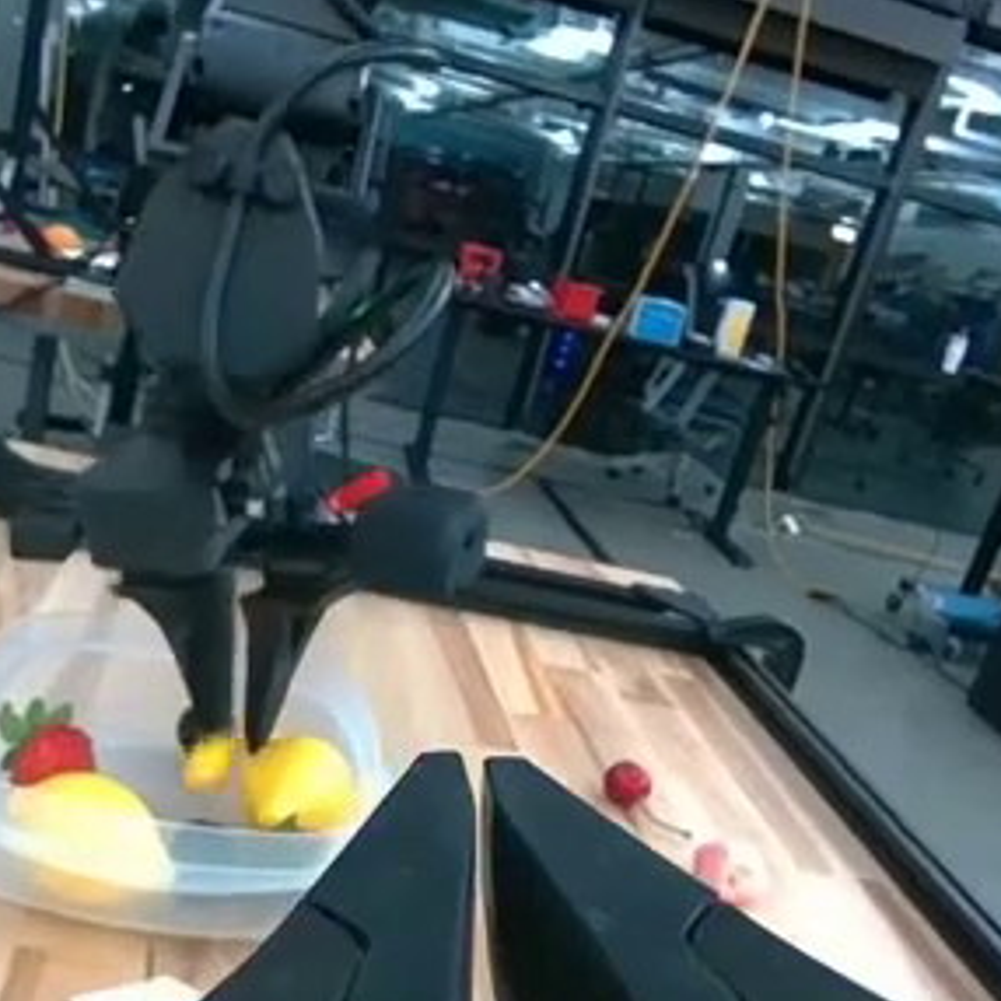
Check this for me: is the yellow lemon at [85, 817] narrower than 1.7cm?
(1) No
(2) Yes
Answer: (1)
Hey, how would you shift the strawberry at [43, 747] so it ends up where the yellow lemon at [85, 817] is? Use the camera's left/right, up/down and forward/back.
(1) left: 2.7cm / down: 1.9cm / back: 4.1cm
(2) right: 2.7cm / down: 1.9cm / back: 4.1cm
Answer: (2)
